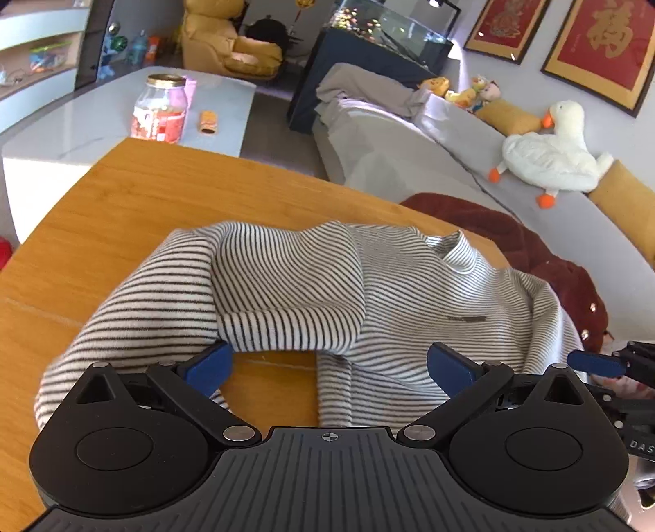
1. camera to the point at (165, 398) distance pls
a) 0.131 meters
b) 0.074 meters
b) 0.074 meters
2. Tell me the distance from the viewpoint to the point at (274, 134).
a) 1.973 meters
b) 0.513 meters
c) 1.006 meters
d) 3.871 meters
a) 1.973 meters
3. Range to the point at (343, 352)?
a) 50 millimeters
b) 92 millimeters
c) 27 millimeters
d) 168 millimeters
d) 168 millimeters
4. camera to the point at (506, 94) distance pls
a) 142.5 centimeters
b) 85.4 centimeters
a) 142.5 centimeters
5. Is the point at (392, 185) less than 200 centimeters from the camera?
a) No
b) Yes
b) Yes
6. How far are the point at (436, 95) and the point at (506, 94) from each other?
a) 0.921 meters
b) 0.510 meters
b) 0.510 meters
